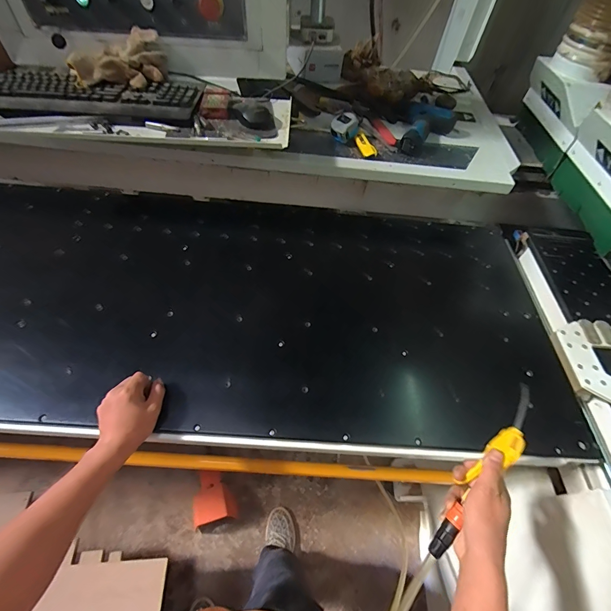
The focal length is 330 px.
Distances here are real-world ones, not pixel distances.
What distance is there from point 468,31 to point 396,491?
1.672m

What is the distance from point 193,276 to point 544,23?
1.627 metres

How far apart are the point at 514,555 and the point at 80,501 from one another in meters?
0.819

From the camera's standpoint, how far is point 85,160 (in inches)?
44.29

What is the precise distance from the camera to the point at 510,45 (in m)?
1.283

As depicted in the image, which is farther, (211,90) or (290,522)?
(290,522)

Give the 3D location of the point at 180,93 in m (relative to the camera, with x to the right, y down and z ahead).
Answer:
(-0.254, -0.431, 0.671)

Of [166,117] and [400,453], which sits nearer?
[400,453]

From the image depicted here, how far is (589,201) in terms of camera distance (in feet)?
2.685

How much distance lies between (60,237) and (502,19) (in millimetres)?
1622

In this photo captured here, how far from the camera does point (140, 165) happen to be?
1.249 m

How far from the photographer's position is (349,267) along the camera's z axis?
2.613 feet

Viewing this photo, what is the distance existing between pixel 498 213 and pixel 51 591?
1.791 m

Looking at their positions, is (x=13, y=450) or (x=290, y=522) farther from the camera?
(x=290, y=522)

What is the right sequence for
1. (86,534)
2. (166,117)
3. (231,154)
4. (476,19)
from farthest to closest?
1. (86,534)
2. (476,19)
3. (231,154)
4. (166,117)

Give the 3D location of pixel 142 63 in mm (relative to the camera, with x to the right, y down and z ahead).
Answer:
(-324, -480, 654)

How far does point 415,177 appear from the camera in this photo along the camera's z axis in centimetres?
79.9

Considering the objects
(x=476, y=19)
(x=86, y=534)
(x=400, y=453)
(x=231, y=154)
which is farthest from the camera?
(x=86, y=534)

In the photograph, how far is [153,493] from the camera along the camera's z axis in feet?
4.353

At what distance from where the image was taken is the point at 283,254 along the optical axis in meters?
0.797

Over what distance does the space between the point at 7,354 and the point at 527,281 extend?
119.2 cm

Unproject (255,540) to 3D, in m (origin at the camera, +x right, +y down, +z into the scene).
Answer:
(-0.193, 0.908, 1.272)

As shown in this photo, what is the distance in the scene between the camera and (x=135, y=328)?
2.231ft
